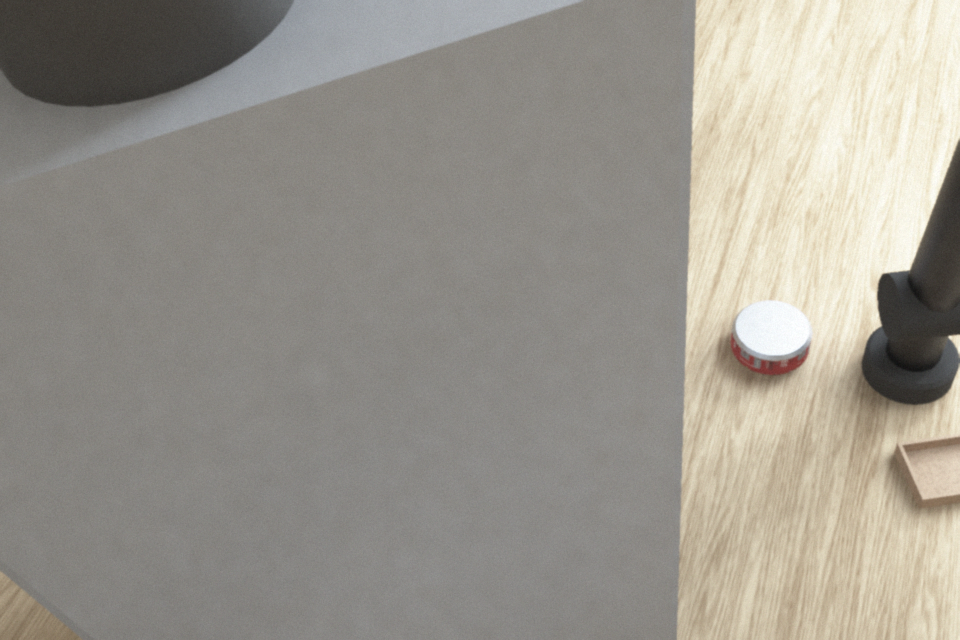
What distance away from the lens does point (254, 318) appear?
359 millimetres

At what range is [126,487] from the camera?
0.405m

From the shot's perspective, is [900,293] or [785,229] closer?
[900,293]

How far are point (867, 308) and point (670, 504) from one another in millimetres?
610

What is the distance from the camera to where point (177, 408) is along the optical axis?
1.248 ft

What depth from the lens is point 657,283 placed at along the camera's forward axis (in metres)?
0.421

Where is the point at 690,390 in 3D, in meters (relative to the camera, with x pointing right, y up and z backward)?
(0.232, -0.078, -1.041)

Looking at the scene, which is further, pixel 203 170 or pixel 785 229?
pixel 785 229

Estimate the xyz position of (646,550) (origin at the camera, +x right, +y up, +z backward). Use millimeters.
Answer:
(108, -149, -612)

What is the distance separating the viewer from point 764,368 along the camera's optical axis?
1027mm

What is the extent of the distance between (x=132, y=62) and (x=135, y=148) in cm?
2.8

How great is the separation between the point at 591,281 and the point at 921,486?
67.1 centimetres

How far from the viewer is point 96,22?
0.934 ft

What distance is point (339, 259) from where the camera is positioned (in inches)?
13.84

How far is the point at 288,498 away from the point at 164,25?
0.771ft

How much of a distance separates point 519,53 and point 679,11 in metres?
0.058

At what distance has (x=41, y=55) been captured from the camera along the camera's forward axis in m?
0.295

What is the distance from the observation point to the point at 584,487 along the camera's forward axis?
0.529 metres

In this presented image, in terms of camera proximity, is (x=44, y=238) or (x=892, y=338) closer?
(x=44, y=238)

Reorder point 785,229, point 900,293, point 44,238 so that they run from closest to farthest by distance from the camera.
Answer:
point 44,238, point 900,293, point 785,229

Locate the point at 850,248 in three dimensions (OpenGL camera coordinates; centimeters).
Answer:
(44.7, 8.6, -113.9)

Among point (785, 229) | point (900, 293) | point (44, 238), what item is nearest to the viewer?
point (44, 238)

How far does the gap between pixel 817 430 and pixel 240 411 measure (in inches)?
29.50
